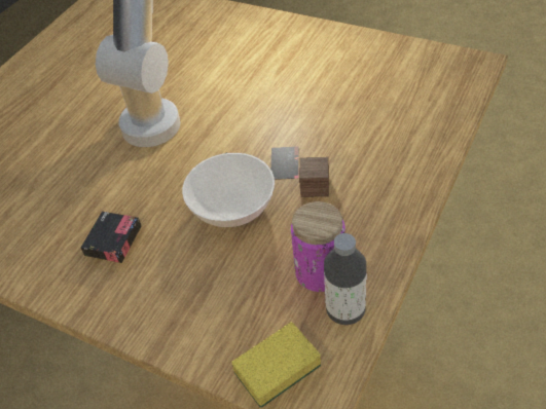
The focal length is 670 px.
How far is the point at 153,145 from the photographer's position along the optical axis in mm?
1343

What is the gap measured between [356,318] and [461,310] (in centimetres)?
113.1

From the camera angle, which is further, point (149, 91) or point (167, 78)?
point (167, 78)

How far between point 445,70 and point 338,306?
2.189 feet

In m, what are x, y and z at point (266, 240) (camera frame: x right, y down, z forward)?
(-0.011, 0.064, 1.163)

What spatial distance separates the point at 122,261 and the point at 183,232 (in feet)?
0.385

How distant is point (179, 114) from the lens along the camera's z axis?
4.622ft

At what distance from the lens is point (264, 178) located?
121.2cm

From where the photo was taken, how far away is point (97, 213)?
1.241m

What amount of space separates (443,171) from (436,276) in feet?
3.214

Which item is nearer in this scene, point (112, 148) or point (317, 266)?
point (317, 266)

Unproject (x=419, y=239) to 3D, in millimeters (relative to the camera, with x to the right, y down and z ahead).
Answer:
(247, 60, 1136)

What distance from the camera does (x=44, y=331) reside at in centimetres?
213.7

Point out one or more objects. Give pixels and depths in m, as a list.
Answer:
- bowl (228,189): 1.244 m
- box (111,236): 1.166 m
- jar (314,242): 0.986 m
- card (285,162): 1.284 m

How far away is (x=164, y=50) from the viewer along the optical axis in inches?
49.70

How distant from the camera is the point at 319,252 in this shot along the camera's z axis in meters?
0.998

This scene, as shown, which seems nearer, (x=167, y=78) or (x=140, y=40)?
(x=140, y=40)

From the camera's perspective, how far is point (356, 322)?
3.409 ft
